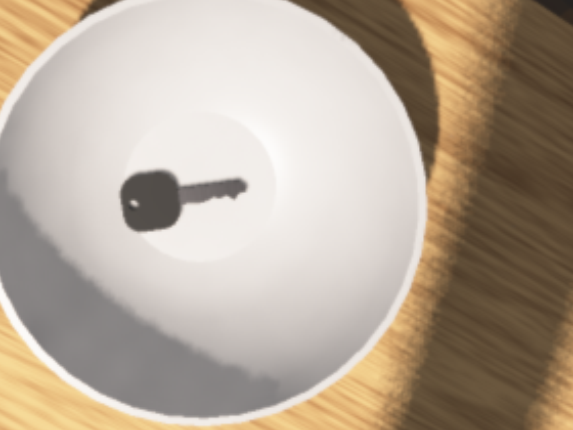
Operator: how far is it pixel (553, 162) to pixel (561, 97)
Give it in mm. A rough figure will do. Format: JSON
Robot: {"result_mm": 29}
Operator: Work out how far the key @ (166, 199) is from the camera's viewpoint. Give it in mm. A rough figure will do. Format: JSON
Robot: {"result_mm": 374}
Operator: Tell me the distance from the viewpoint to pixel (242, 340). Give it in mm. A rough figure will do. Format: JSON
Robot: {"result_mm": 372}
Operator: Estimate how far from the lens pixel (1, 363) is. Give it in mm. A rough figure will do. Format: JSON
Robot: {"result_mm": 387}
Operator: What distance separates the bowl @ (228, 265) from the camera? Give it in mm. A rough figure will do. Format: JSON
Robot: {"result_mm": 386}
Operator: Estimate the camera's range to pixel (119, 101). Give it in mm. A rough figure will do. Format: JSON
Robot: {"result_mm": 359}
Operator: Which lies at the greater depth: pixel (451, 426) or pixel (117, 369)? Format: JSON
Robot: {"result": "pixel (451, 426)"}
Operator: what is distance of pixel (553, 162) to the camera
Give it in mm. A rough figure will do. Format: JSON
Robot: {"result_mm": 401}
